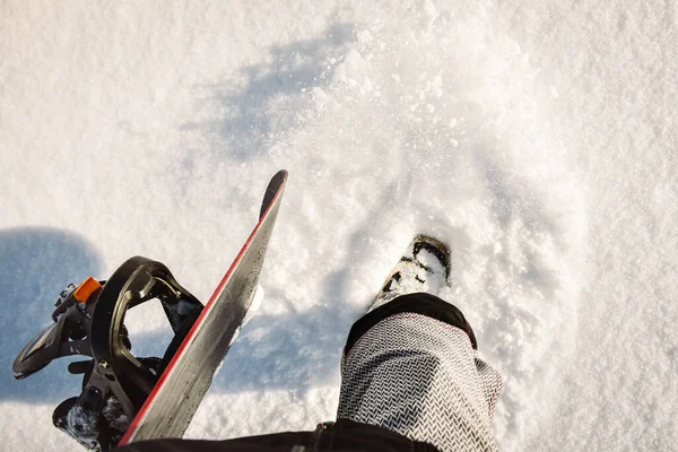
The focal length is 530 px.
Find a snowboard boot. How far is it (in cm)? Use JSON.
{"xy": [417, 270], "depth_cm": 90.5}
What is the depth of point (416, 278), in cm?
90.4
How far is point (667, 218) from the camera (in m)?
0.872
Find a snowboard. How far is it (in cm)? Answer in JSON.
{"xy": [128, 374], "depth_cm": 64.5}
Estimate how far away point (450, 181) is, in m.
0.903
